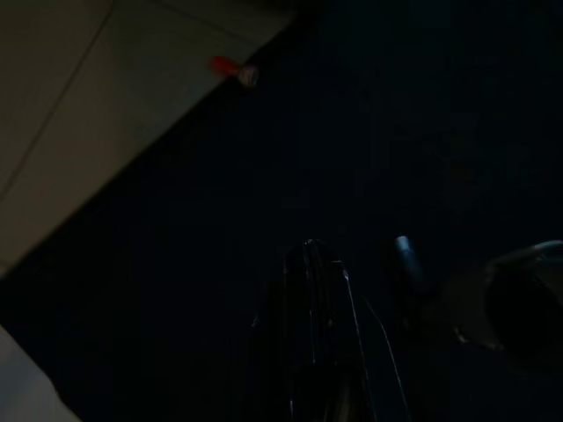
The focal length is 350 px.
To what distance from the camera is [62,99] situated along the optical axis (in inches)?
26.49

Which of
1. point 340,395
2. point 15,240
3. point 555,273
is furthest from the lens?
point 15,240

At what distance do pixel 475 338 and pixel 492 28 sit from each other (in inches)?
29.03

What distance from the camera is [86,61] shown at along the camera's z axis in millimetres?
706

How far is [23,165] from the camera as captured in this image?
627 millimetres

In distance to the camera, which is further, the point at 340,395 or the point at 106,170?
the point at 106,170

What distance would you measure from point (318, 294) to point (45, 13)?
0.92m

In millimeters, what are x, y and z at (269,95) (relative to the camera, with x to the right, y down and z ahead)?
(-20, -219, 674)

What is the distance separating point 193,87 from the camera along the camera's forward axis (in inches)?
26.88

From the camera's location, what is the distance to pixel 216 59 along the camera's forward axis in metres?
0.69

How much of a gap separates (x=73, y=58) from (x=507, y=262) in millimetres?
821

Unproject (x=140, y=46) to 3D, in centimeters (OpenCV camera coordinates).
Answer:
(-28.8, -33.6, 71.8)

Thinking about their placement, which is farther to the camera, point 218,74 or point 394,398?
point 218,74

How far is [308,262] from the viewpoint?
87mm

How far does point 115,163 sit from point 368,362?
0.66 metres

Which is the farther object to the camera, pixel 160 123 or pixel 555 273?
pixel 160 123

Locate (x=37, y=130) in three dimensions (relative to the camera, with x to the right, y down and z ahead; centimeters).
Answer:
(-45.2, -14.6, 64.7)

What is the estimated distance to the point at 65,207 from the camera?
611 mm

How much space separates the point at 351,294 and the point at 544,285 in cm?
28.9

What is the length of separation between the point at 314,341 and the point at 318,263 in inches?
0.80

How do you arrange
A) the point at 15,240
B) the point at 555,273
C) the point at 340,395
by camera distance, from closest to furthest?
the point at 340,395
the point at 555,273
the point at 15,240

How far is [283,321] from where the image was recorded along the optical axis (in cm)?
7.7

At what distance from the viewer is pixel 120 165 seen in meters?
0.64
